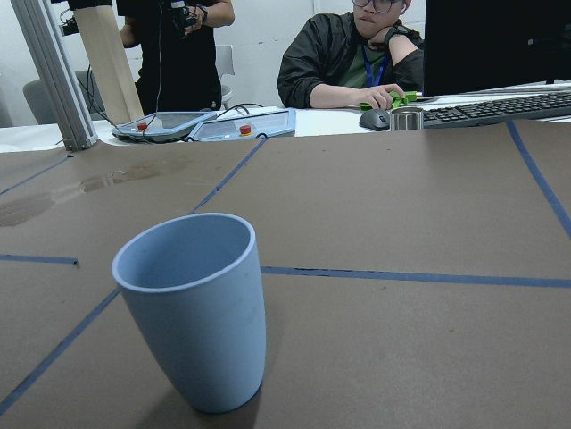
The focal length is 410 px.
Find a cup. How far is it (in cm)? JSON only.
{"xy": [183, 290], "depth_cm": 19.3}
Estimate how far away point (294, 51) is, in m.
1.403
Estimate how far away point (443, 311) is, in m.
0.306
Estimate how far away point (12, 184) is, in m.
0.727
